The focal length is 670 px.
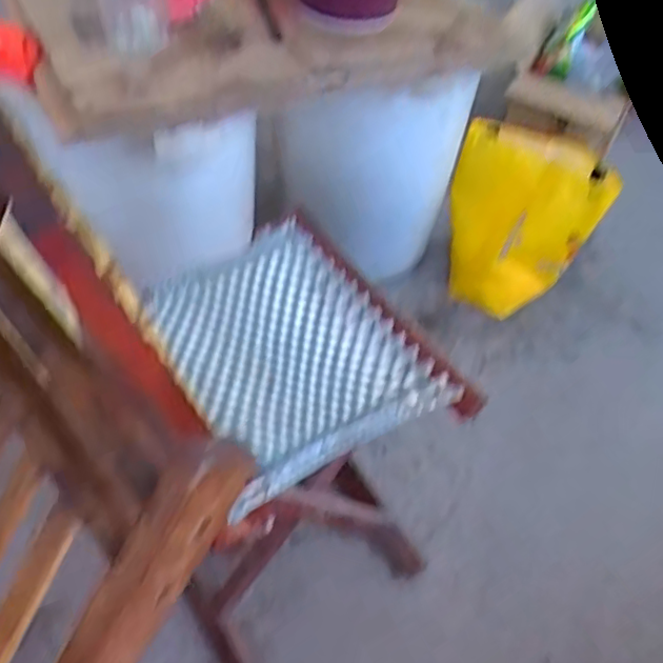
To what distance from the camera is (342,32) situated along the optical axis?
97.3 cm

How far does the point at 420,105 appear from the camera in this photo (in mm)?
1023

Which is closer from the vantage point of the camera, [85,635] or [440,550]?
[85,635]

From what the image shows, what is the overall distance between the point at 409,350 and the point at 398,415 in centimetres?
8.7

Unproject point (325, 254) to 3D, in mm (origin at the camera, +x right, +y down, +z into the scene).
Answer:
(-7, -94, 818)

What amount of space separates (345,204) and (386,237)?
142 mm

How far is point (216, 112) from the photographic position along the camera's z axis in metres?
0.876

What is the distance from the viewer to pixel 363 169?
1057 millimetres

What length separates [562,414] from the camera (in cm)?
119.7

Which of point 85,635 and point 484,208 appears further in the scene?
point 484,208

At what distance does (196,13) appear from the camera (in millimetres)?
1022

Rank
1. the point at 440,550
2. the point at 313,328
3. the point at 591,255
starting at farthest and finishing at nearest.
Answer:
1. the point at 591,255
2. the point at 440,550
3. the point at 313,328

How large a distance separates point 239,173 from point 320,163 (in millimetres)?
128

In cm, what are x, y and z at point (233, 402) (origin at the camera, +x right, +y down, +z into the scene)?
(-10.1, 7.3, 68.7)

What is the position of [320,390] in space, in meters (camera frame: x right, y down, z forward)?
(-0.012, 0.063, 0.715)

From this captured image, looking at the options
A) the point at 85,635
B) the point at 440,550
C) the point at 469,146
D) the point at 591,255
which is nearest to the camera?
the point at 85,635

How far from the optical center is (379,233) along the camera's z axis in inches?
47.00

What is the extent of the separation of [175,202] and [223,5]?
349 mm

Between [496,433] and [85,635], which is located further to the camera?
[496,433]

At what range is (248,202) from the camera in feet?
3.673

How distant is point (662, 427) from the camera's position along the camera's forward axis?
3.842ft

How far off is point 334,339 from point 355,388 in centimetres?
7.2

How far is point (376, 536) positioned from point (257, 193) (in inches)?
23.28
